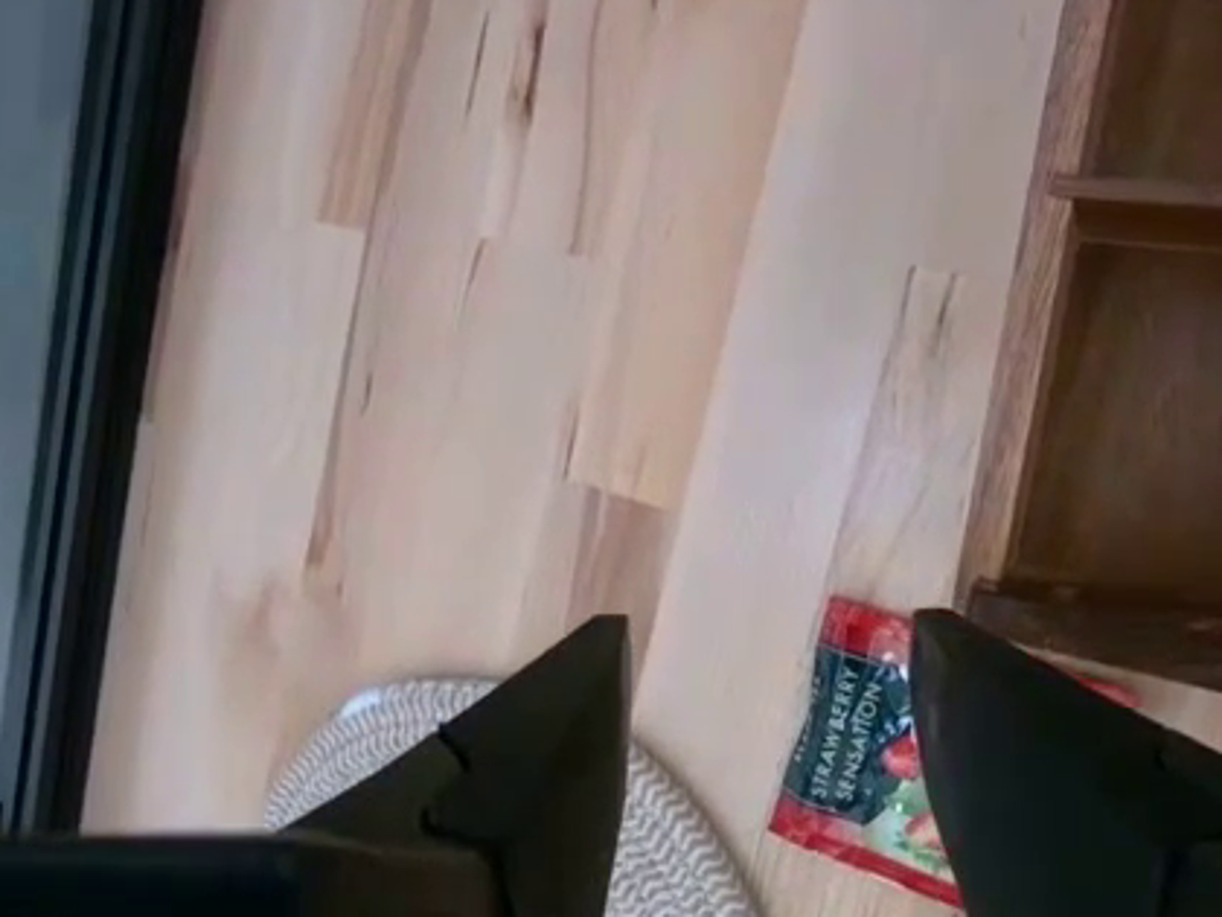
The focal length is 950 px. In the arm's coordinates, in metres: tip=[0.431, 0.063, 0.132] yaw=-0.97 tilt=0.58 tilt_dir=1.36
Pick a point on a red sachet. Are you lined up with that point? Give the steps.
Red sachet: pixel (868, 784)
Spot straight below the gripper: (957, 602)
Error right in the image: about -0.023 m
Error up in the image: about -0.047 m
Image right, in the arm's axes = (cos(yaw), sin(yaw)) = (cos(-0.97), sin(-0.97)) = (0.565, -0.825)
Image up, in the arm's axes = (-sin(yaw), cos(yaw)) = (0.825, 0.565)
Move = error right * image right + error up * image up = -0.023 * (0.565, -0.825) + (-0.047) * (0.825, 0.565) = (-0.052, -0.008) m
New position = tip + move = (0.431, 0.063) + (-0.052, -0.008) = (0.379, 0.055) m
Length of the move = sqrt((-0.052)^2 + (-0.008)^2) = 0.053 m
Lined up (within 0.02 m)? 0.053 >= 0.02, so no
